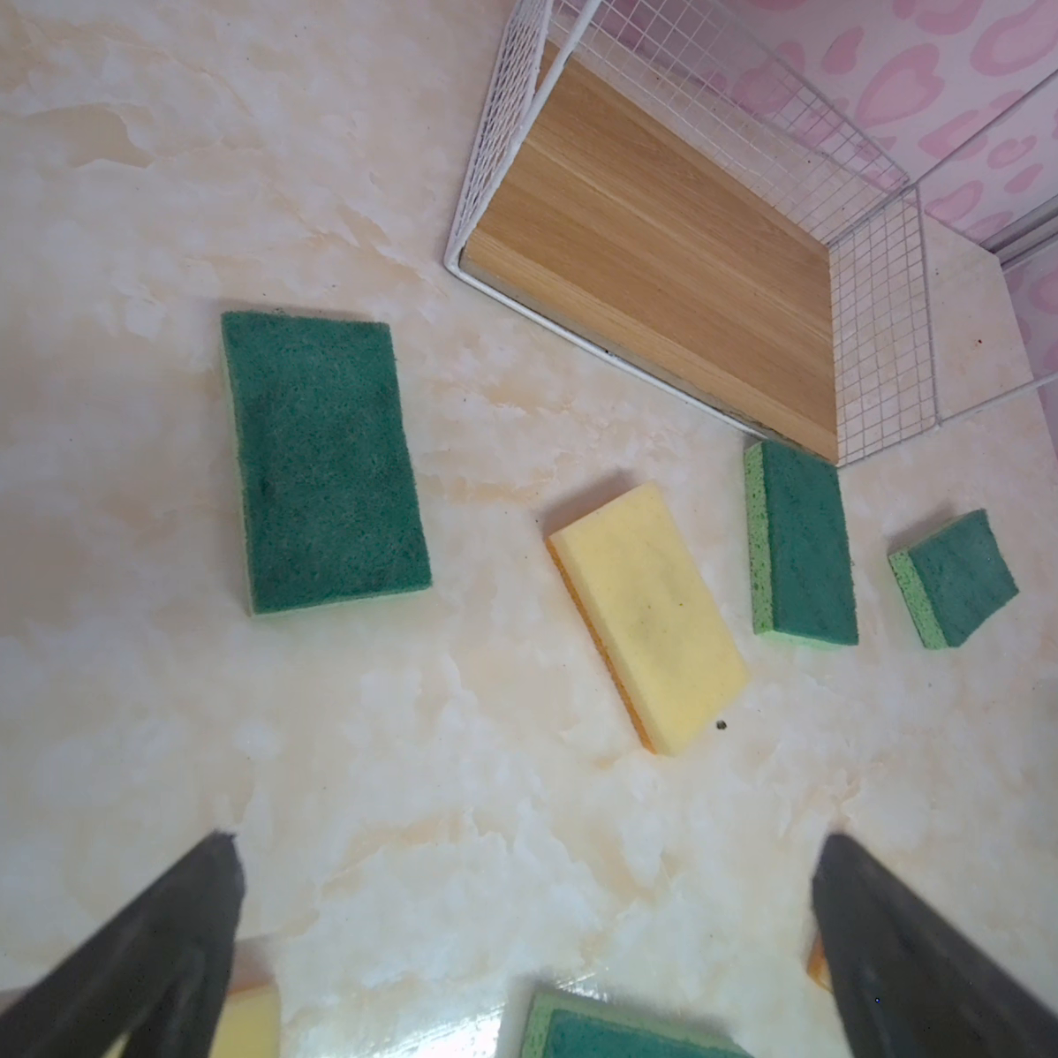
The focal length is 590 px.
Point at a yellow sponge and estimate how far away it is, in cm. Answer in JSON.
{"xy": [629, 571], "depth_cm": 29.7}
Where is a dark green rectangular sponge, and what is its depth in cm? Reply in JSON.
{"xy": [587, 1021], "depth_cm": 23.5}
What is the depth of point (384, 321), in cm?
26.7
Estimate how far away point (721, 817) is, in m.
0.31
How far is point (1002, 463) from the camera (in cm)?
56.3
